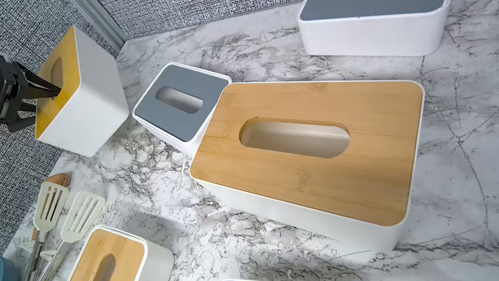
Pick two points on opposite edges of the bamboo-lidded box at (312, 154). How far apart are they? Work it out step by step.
Actual size ~ 20.3 cm
Opposite edges: (202, 139), (413, 169)
Apparent size = sqrt((413 - 202)**2 + (169 - 139)**2) = 213 px
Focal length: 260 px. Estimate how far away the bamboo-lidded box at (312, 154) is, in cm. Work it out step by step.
Distance from the camera = focal length * actual size / apparent size = 260 * 20.3 / 213 = 24.8 cm
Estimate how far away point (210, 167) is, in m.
0.293
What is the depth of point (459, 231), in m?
0.250
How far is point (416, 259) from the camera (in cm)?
25.6
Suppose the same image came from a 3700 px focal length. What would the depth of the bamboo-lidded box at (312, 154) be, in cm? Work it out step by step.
Distance from the camera = focal length * actual size / apparent size = 3700 * 20.3 / 213 = 352.6 cm
